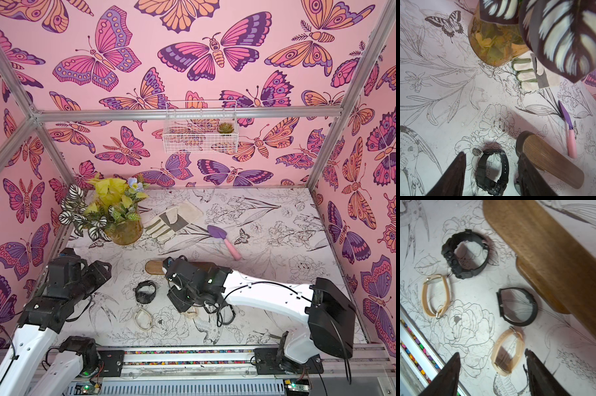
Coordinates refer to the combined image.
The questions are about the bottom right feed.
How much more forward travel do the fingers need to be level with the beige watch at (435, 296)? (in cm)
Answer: 13.8 centimetres
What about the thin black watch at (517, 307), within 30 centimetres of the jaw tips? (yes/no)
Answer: yes
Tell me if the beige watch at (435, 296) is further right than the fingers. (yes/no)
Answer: no
